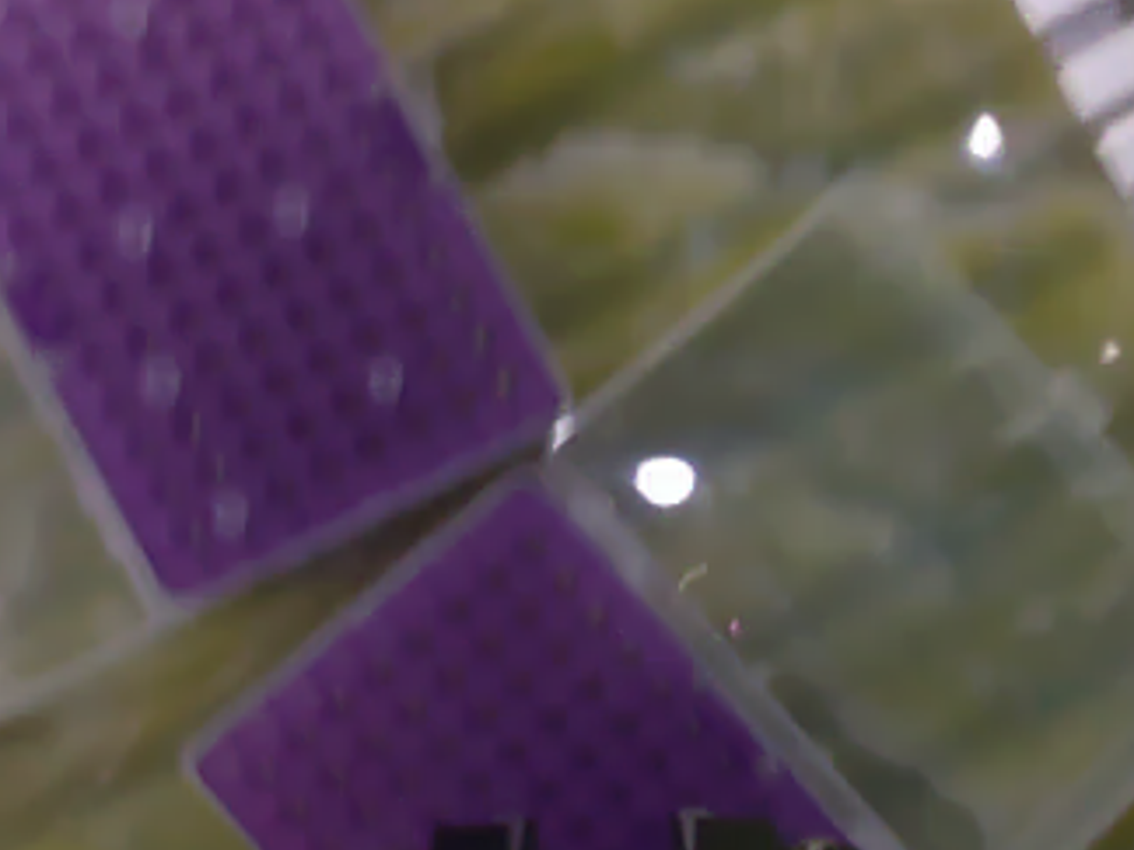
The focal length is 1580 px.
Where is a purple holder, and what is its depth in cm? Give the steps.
Position in the image: (260, 302)
Opposite edges: (23, 336), (409, 122)
Size in pixels = √((409 - 23)² + (336 - 122)²) = 441 px
True size ≈ 7.5 cm
Distance = focal length · true size / size in pixels = 1580 · 7.5 / 441 = 26.9 cm
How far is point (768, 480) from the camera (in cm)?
31.9
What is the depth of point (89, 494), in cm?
31.6
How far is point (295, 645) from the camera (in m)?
0.32
